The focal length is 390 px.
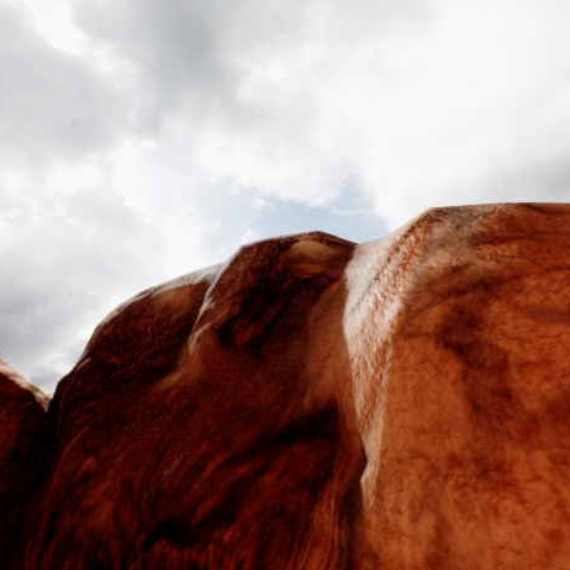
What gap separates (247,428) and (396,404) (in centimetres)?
295

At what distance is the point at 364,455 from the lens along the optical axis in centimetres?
417

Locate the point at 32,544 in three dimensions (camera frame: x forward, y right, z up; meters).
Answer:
(8.66, -5.31, -5.39)

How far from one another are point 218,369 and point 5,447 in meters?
7.44

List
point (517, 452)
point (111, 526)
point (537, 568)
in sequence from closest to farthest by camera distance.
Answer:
point (537, 568)
point (517, 452)
point (111, 526)

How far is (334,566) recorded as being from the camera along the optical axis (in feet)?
12.7

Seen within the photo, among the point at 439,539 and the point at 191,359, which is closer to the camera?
the point at 439,539

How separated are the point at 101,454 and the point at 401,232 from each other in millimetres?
7077

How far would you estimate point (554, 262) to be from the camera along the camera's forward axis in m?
3.84

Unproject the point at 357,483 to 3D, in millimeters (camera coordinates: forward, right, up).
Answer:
(4010, 677, -1867)

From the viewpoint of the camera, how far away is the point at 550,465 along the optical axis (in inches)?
116

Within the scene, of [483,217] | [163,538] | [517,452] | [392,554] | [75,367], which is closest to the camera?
[517,452]

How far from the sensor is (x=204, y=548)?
4997 millimetres

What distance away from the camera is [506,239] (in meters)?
4.27

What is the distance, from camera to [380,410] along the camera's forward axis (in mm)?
3992

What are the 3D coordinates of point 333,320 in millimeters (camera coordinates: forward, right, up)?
(6210, 738, -519)

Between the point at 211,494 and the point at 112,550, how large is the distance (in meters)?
2.37

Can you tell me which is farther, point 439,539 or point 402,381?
point 402,381

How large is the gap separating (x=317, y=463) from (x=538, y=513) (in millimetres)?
2796

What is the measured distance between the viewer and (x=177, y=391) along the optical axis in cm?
759

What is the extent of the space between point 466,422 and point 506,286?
1.32m

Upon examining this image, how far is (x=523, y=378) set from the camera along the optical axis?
3.31m

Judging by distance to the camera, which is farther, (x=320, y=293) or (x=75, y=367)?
(x=75, y=367)
